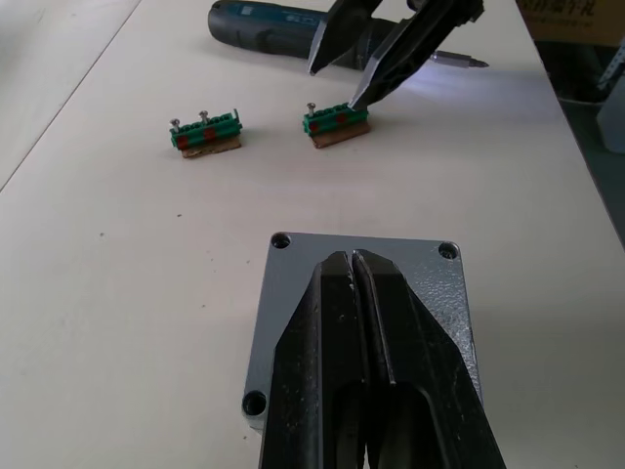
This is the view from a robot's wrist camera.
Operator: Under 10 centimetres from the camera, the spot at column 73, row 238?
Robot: no
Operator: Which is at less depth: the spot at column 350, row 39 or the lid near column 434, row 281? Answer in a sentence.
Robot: Comparing the spot at column 350, row 39 with the lid near column 434, row 281, the nearer to the camera is the lid near column 434, row 281.
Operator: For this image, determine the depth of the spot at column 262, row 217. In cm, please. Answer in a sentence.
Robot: The spot at column 262, row 217 sits 23.5 centimetres from the camera.
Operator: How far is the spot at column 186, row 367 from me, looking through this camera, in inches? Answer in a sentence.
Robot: The estimated depth of the spot at column 186, row 367 from the camera is 7.2 inches.
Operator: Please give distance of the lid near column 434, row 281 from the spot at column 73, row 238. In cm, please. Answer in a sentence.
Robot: The direct distance between the lid near column 434, row 281 and the spot at column 73, row 238 works out to 21.1 centimetres.
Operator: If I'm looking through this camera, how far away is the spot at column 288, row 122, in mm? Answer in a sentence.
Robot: The spot at column 288, row 122 sits 283 millimetres from the camera.
